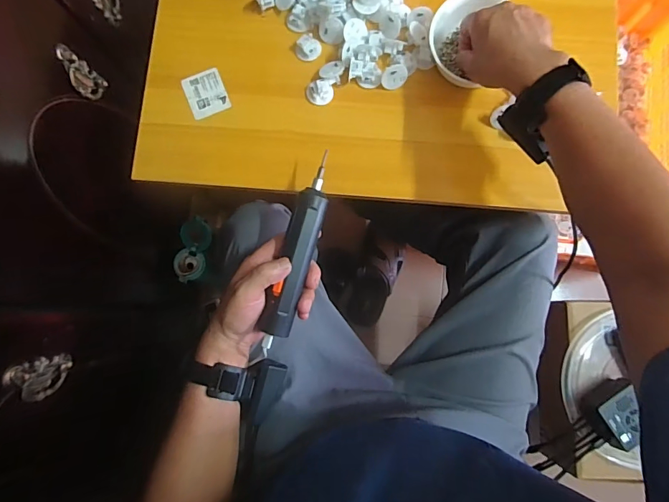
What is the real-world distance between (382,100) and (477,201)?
0.573 ft

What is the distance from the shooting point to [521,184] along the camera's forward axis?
19.87 inches

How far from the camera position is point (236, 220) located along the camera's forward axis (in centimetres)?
51.6

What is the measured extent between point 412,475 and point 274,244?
0.271 metres

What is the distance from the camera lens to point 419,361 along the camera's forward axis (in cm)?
58.4

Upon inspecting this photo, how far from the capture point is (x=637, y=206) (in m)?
0.317

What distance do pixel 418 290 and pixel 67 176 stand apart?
29.81 inches

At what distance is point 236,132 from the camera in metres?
0.521

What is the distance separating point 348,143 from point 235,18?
0.228 meters

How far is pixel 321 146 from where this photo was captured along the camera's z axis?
1.696 ft

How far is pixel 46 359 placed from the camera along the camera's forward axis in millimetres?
428

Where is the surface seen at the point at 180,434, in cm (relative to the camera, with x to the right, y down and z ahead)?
(-15.8, 18.8, 42.0)

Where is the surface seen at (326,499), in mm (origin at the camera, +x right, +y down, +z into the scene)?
(-7, 215, 356)

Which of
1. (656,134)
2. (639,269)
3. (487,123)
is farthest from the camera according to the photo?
(656,134)

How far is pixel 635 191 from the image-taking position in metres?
0.321

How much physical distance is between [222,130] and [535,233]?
17.60 inches

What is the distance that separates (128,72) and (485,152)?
0.507m

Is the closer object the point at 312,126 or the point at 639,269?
the point at 639,269

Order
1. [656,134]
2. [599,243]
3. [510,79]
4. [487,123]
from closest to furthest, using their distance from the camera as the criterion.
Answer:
[599,243] → [510,79] → [487,123] → [656,134]

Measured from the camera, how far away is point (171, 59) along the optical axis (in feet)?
1.737

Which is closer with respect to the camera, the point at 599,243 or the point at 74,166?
the point at 599,243

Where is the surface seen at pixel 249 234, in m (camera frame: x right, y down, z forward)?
(-0.105, -0.021, 0.506)

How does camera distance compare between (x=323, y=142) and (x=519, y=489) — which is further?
(x=323, y=142)
